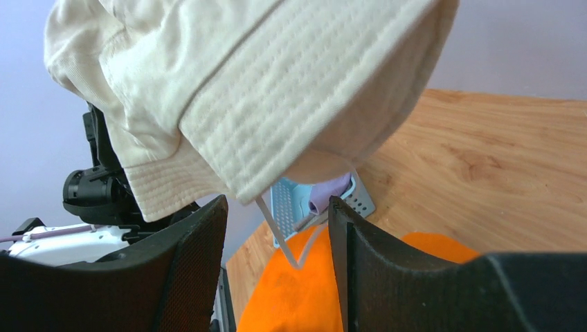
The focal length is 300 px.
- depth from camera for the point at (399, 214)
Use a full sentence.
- The photo places the point at (399, 214) at a depth of 20.9in.
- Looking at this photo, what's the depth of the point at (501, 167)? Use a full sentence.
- In this image, the depth of the point at (501, 167) is roughly 17.6in.
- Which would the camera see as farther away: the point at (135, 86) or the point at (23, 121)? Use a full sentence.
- Ranking the point at (135, 86) and the point at (23, 121) by depth, the farther comes out as the point at (23, 121).
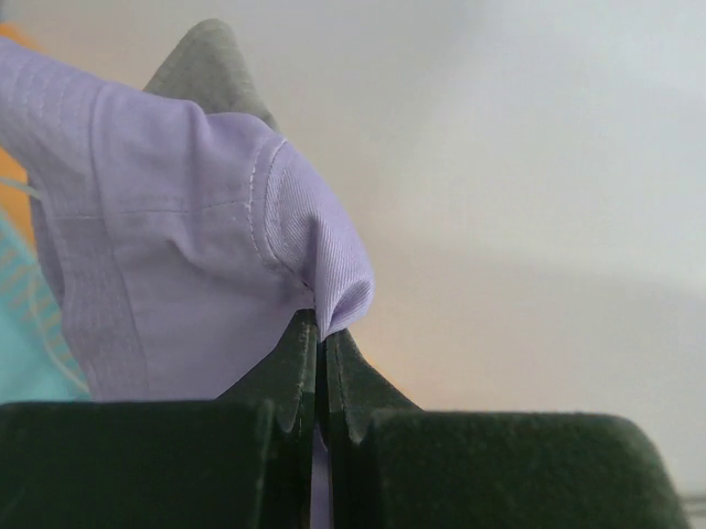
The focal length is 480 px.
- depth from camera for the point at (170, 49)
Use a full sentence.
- The photo places the point at (170, 49) at a depth of 18.9in.
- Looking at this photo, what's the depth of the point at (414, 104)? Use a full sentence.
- In this image, the depth of the point at (414, 104) is roughly 18.6in.
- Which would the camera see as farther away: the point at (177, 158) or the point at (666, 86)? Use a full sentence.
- Ranking the point at (177, 158) and the point at (666, 86) by depth, the farther comes out as the point at (666, 86).
